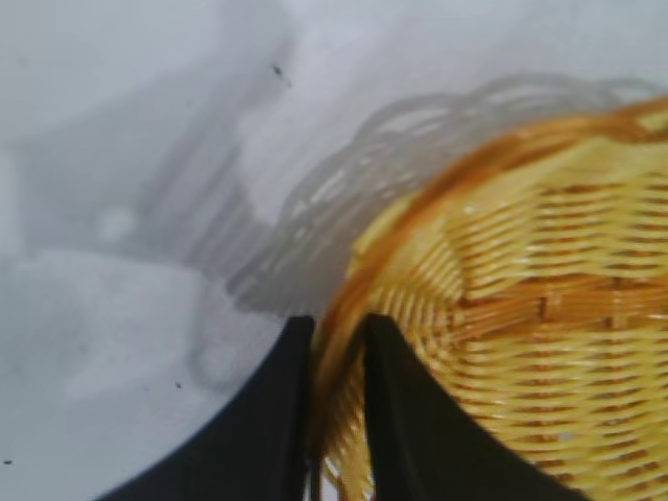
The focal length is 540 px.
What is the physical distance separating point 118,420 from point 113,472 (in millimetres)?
15

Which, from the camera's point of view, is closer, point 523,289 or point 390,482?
point 390,482

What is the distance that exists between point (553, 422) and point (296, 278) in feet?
0.261

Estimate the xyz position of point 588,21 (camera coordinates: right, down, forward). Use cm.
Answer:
(5.7, -5.0, 12.6)

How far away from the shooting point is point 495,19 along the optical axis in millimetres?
123

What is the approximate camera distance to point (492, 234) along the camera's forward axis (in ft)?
0.408

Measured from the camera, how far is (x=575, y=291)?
13.6cm

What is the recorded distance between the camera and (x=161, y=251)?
0.123 metres

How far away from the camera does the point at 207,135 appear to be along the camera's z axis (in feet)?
0.387

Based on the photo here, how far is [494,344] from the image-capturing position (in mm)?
136

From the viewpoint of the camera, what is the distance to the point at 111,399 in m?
0.132

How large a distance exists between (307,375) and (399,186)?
2.00 inches

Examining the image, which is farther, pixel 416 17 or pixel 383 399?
pixel 416 17

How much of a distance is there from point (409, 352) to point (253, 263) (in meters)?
0.044

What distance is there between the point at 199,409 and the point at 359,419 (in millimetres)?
42

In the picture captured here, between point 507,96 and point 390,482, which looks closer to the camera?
point 390,482

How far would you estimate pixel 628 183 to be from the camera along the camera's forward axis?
129 mm

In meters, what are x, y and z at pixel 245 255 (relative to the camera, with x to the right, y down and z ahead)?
(-0.022, 0.004, 0.127)

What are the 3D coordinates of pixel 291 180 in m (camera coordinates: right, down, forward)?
(-0.011, -0.013, 0.124)

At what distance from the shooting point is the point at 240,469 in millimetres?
66

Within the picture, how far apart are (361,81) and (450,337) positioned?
65mm
